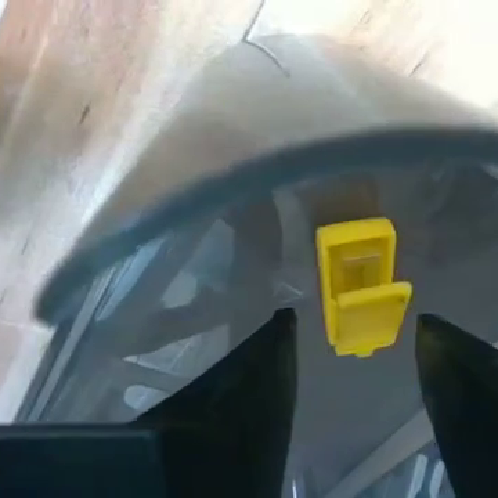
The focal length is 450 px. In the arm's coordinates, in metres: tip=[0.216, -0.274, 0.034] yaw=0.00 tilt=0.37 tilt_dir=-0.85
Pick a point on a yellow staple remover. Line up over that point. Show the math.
Yellow staple remover: pixel (354, 282)
Going straight down, the gripper lands at: (353, 318)
Gap right in the picture: about 0.001 m
Gap up in the picture: about 0.008 m
Picture right, in the arm's axes = (cos(yaw), sin(yaw)) = (cos(0.00), sin(0.00)) = (1.000, 0.000)
Picture up, in the arm's axes = (-sin(yaw), cos(yaw)) = (0.000, 1.000)
Move = gap right * picture right + gap up * picture up = 0.001 * (1.000, 0.000) + 0.008 * (0.000, 1.000) = (0.001, 0.008) m
Target = tip + move = (0.216, -0.274) + (0.001, 0.008) = (0.217, -0.266) m
Length of the move = sqrt(0.001^2 + 0.008^2) = 0.008 m
Lined up before the move (within 0.02 m)? 0.008 < 0.02, so yes
